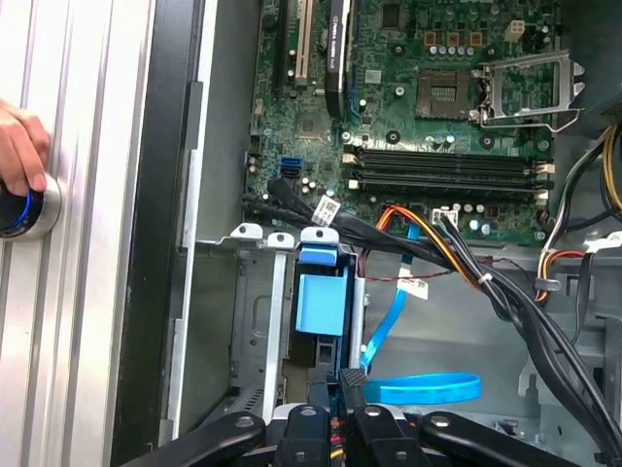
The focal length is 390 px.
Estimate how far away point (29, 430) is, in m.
0.35
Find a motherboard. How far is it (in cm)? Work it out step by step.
Location: (404, 102)
Edge pixels: (255, 95), (554, 125)
Apparent size = √((554 − 255)² + (125 − 95)²) = 301 px
Physical size ≈ 24.0 cm
Depth = focal length × physical size / apparent size = 390 × 24.0 / 301 = 31.1 cm
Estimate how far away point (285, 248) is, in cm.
17.9
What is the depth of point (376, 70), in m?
0.32
